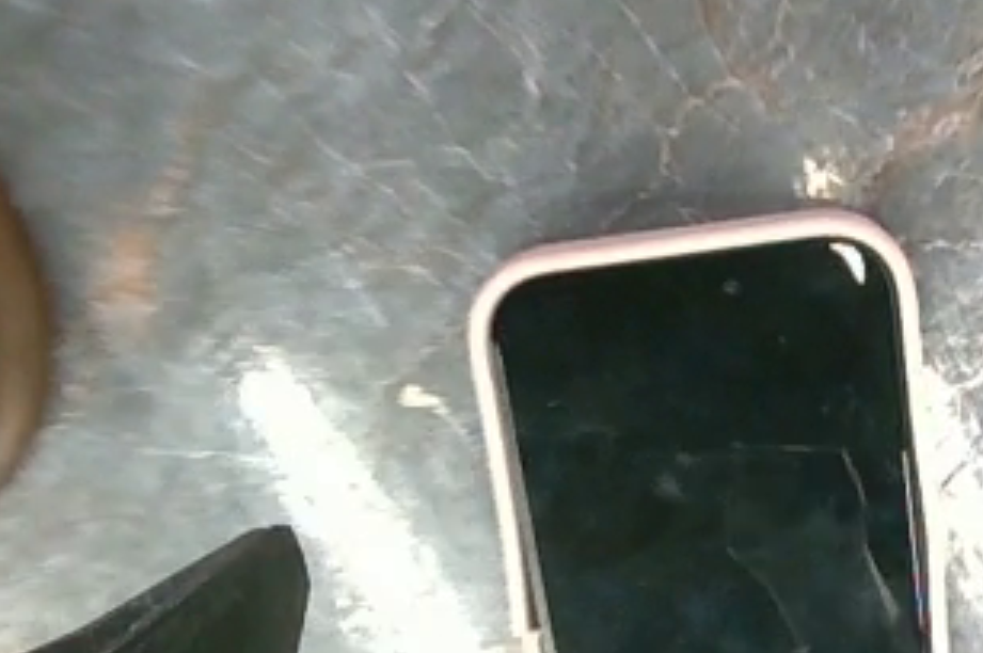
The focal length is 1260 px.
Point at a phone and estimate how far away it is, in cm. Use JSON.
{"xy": [722, 548], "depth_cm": 22.1}
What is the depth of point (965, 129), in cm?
21.1
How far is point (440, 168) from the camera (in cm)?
21.5
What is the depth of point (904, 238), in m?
0.216
